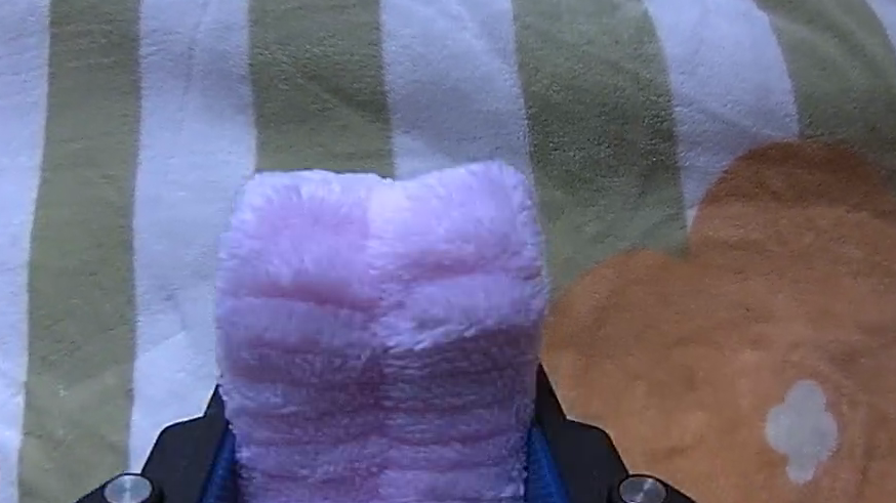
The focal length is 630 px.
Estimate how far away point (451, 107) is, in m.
0.300
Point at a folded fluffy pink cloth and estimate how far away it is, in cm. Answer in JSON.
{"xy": [383, 373], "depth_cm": 8.7}
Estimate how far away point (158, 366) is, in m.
0.295
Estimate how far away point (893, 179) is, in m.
0.241
